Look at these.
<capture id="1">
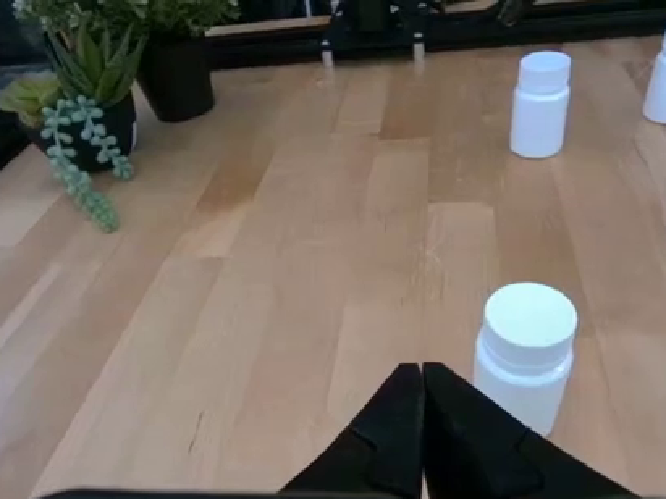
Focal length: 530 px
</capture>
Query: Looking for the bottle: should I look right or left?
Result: right
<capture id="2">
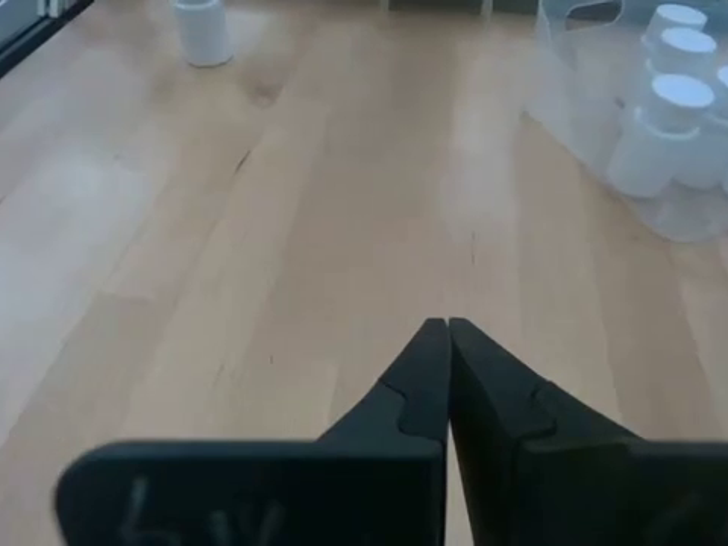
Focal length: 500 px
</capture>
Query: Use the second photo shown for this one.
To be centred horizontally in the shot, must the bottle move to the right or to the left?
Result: left
